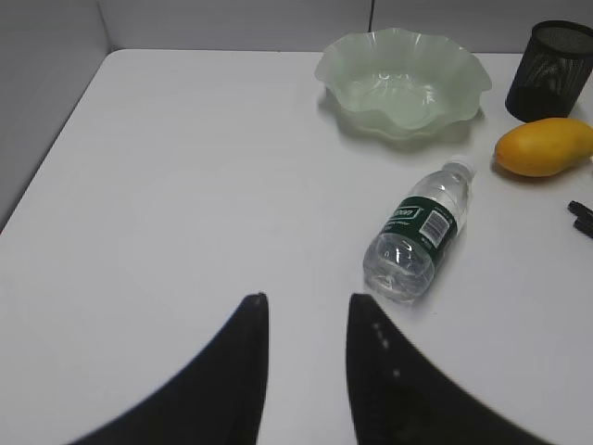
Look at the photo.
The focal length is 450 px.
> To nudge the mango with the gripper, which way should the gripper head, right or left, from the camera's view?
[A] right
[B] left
[A] right
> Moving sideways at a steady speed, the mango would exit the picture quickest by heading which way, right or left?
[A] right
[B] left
[A] right
